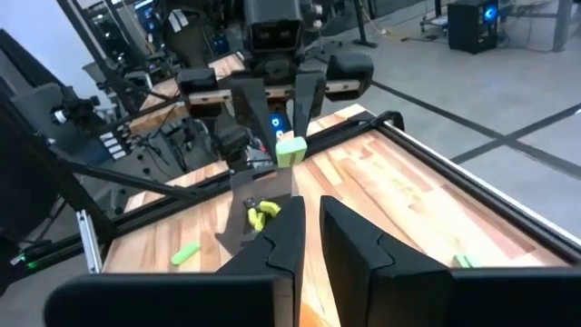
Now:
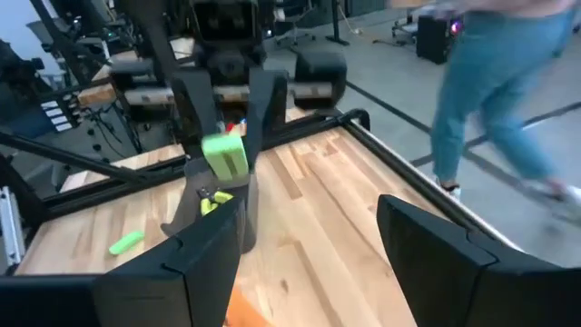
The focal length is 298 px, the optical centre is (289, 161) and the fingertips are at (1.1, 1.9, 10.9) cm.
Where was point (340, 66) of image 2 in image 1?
[368, 65]
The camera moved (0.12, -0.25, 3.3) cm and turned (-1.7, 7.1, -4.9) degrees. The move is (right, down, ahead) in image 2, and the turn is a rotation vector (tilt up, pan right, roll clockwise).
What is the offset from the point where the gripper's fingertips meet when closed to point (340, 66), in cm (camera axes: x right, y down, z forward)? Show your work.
In image 1: (368, 65)
Lens distortion: too large to triangulate
Estimated depth ≈ 23.6 cm
Right of the camera = (x - centre x) * depth / focal length = (340 - 289) * 23.6 / 298 = 4.0 cm
Down from the camera = (y - centre y) * depth / focal length = (66 - 161) * 23.6 / 298 = -7.5 cm
From the fingertips = (right, down, depth) - fingertips = (4.0, -7.5, 23.6) - (1.1, 1.9, 10.9) = (2.9, -9.4, 12.7) cm
Would the fingertips close on that exact spot? no
